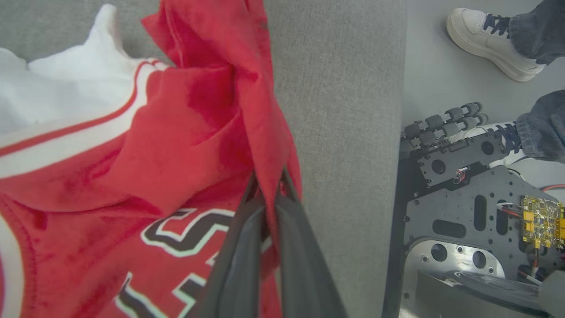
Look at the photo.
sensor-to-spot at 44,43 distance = 5.3 inches.
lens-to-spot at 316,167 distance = 6.0 inches.
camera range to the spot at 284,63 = 6.4 inches.
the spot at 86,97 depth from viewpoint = 5.3 inches.
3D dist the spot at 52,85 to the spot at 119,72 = 1.7 inches.
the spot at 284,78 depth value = 6.3 inches.
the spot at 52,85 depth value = 5.2 inches.
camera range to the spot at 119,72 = 5.4 inches.
